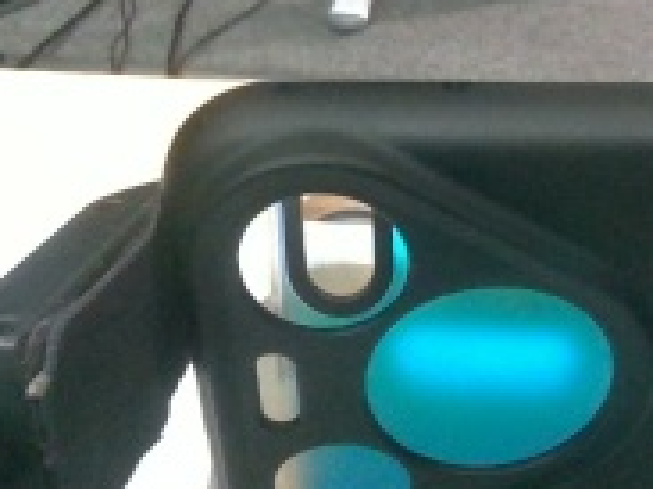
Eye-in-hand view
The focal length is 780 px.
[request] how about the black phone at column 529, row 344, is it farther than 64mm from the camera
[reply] Yes
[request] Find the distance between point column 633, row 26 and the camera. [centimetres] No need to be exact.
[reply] The camera is 135cm from point column 633, row 26.
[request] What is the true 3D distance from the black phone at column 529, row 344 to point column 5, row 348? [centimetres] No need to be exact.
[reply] 5cm
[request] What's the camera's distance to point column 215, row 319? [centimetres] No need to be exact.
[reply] Somewhere near 9cm.
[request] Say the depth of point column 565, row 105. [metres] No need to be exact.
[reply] It's roughly 0.08m from the lens.
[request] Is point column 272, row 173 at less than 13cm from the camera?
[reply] Yes
